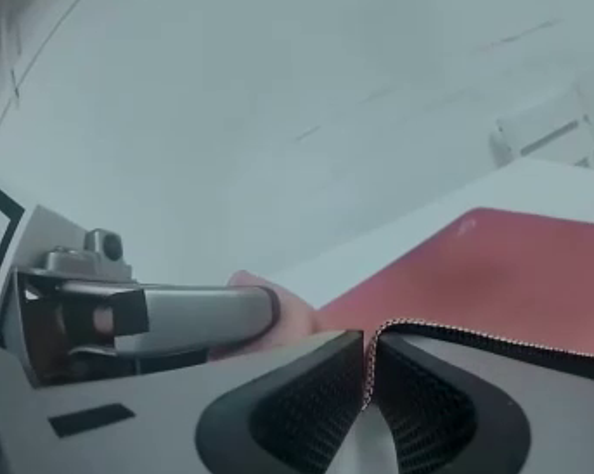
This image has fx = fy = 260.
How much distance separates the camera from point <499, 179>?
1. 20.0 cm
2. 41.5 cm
2
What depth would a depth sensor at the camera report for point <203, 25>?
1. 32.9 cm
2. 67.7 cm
2
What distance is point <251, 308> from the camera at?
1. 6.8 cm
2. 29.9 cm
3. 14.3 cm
3
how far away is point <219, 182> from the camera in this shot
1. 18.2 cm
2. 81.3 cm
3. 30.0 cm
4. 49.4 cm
2
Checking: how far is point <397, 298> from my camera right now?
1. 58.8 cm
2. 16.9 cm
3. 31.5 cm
3
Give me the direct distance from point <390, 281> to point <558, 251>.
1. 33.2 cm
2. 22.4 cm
2
